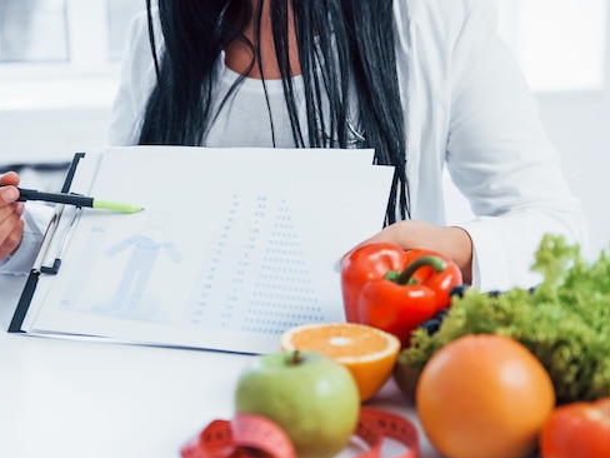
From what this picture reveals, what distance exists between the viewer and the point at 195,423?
2.72 ft

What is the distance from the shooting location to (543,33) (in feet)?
8.07

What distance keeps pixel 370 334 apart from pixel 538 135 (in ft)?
2.07

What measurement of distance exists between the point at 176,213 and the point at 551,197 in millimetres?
522

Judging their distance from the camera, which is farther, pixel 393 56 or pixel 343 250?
pixel 393 56

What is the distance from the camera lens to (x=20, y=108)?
2.31 metres

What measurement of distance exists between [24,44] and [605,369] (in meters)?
2.29

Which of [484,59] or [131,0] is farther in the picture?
[131,0]

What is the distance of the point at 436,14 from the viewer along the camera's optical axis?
1.43 m

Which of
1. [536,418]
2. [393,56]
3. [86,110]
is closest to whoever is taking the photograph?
[536,418]

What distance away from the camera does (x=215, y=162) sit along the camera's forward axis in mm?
1139

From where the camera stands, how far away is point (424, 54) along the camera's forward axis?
4.63 ft

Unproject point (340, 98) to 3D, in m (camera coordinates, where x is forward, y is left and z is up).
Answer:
(1.37, -0.05, 0.18)

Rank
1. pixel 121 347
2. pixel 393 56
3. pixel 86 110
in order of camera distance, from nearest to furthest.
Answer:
pixel 121 347, pixel 393 56, pixel 86 110

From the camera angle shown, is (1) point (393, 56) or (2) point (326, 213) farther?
(1) point (393, 56)

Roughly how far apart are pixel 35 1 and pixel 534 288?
6.98 ft

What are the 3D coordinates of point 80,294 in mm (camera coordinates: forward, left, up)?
(1072, 245, -72)

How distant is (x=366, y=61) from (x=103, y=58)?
1491 mm

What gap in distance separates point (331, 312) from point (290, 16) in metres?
0.62

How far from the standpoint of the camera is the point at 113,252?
3.58ft

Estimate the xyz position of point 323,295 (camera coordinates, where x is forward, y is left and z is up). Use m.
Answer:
(1.00, -0.02, -0.07)

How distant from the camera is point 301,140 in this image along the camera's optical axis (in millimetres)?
1375

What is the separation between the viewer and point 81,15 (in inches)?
104
